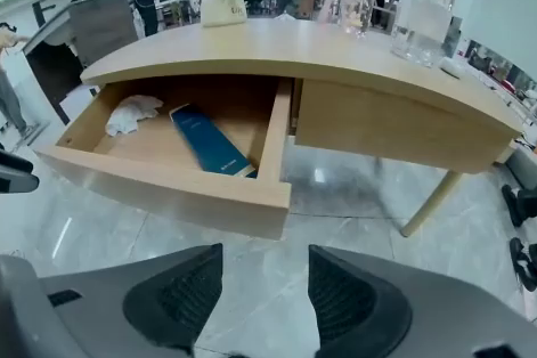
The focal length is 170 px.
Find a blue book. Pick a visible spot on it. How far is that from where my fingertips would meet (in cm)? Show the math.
Where the fingertips would meet: pixel (252, 245), depth ≈ 10.7 cm
Blue book: pixel (211, 140), depth ≈ 20.4 cm
Forward = object depth − fingertip depth = 20.4 − 10.7 = 9.7 cm
Right of the fingertips ≈ -5.6 cm
Down from the fingertips ≈ -8.2 cm
Straight-line distance = √(forward² + right² + down²) = √(9.7² + (-5.6)² + (-8.2)²) = 13.9 cm
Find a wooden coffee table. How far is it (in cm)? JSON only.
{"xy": [356, 58], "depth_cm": 16.2}
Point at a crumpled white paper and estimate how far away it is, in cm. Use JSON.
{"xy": [133, 114], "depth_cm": 26.1}
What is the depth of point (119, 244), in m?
0.44
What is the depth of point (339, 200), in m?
0.55
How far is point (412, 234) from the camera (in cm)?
44.1
